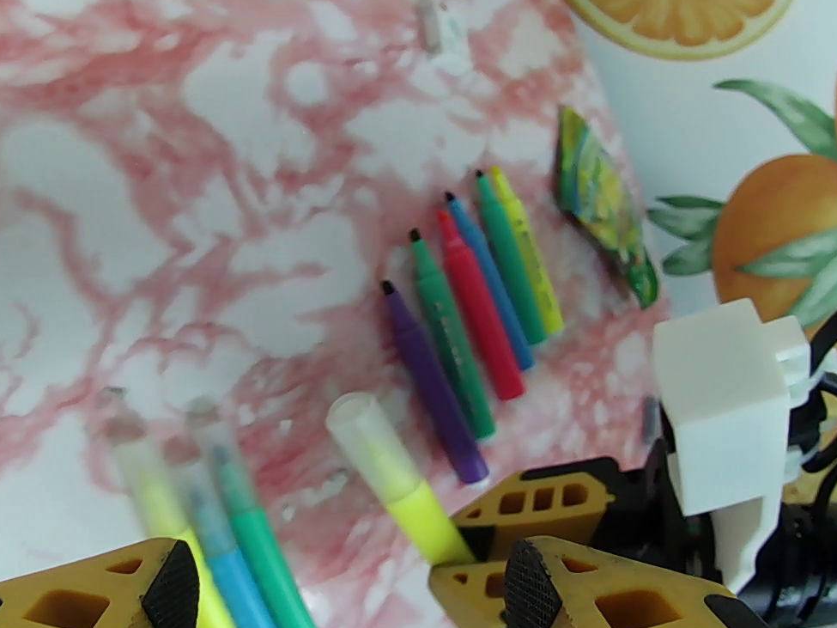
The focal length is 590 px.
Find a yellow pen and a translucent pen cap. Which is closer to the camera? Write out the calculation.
Yellow pen: at (515, 210), depth ≈ 36.8 cm
Translucent pen cap: at (210, 430), depth ≈ 21.1 cm
Compare the depths: 21.1 < 36.8
Closer: translucent pen cap
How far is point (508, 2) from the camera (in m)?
0.495
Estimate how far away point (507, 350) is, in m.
0.328
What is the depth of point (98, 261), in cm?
19.8
